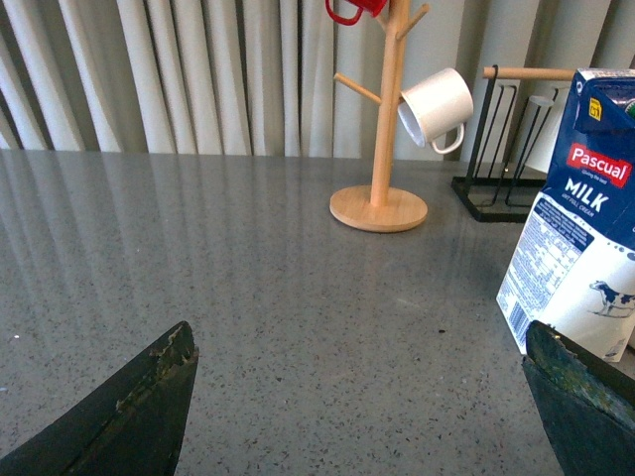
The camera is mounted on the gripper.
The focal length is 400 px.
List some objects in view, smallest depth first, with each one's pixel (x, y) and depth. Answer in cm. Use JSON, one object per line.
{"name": "blue milk carton", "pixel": [571, 269], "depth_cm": 26.4}
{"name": "white mug", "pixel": [443, 101], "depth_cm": 44.0}
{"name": "wooden mug tree", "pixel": [378, 206], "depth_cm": 51.6}
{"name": "white curtain", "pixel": [173, 76], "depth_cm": 65.5}

